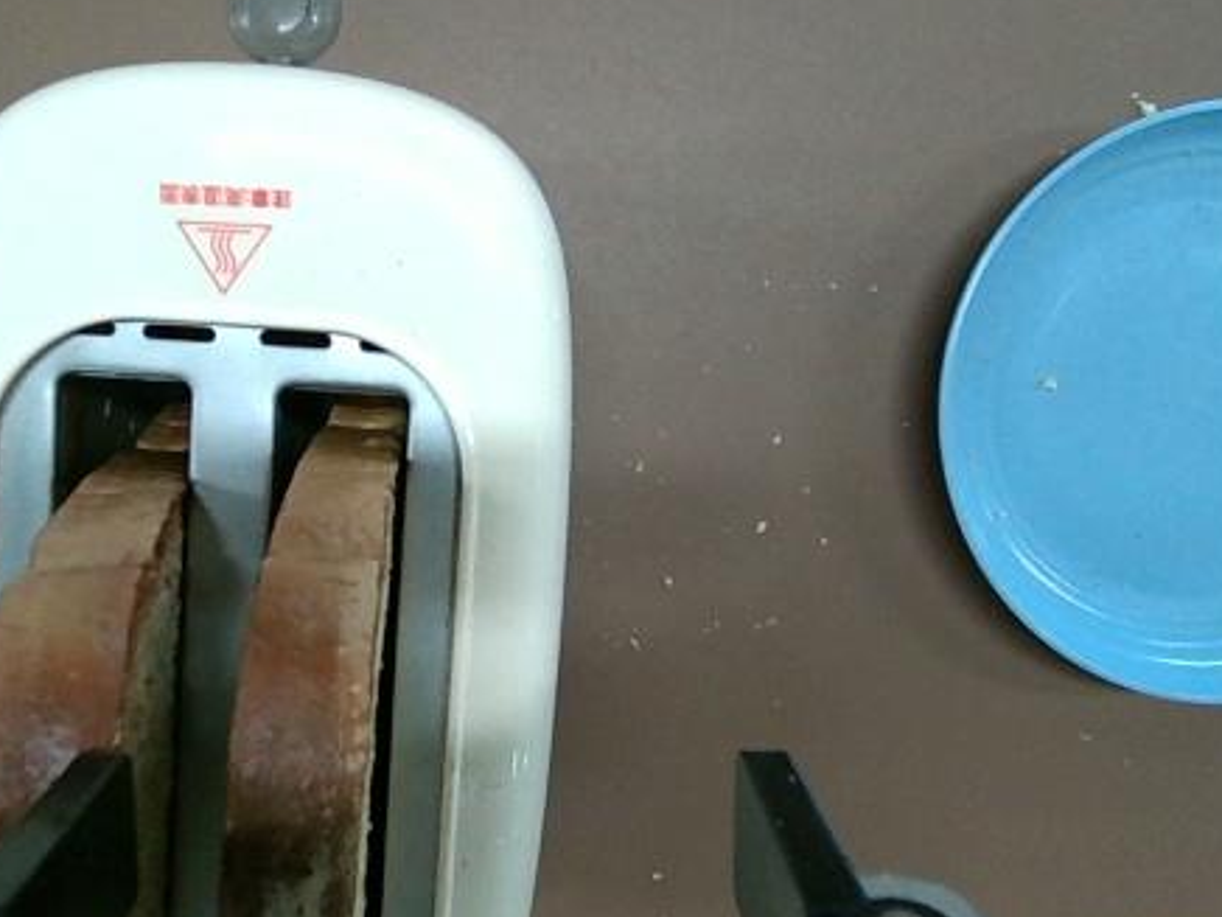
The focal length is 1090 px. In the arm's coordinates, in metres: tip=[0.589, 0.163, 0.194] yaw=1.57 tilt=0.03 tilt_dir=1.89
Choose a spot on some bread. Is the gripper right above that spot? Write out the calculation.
Bread: pixel (306, 708)
Where the gripper would land: (447, 678)
Error right in the picture ≈ -0.016 m
Error up in the picture ≈ 0.019 m (as if seen from straight overhead; perspective puts the point's pixel below the landing spot)
Picture right, in the arm's axes = (cos(yaw), sin(yaw)) = (cos(1.57), sin(1.57)) = (0.001, 1.000)
Picture up, in the arm's axes = (-sin(yaw), cos(yaw)) = (-1.000, 0.001)
Move = error right × picture right + error up × picture up = -0.016 × (0.001, 1.000) + 0.019 × (-1.000, 0.001) = (-0.019, -0.016) m
New position = tip + move = (0.589, 0.163) + (-0.019, -0.016) = (0.570, 0.147) m
Distance to move = √((-0.019)² + (-0.016)²) = 0.025 m
Lined up (within 0.02 m)? 0.025 ≥ 0.02, so no
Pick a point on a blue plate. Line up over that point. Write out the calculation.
Blue plate: pixel (1164, 402)
Where the gripper would land: (447, 678)
Error right in the picture ≈ 0.242 m
Error up in the picture ≈ 0.031 m
Picture right, in the arm's axes = (cos(yaw), sin(yaw)) = (cos(1.57), sin(1.57)) = (0.001, 1.000)
Picture up, in the arm's axes = (-sin(yaw), cos(yaw)) = (-1.000, 0.001)
Move = error right × picture right + error up × picture up = 0.242 × (0.001, 1.000) + 0.031 × (-1.000, 0.001) = (-0.031, 0.242) m
New position = tip + move = (0.589, 0.163) + (-0.031, 0.242) = (0.558, 0.405) m
Distance to move = √((-0.031)² + 0.242²) = 0.244 m
Lined up already (within 0.02 m)? 0.244 ≥ 0.02, so no
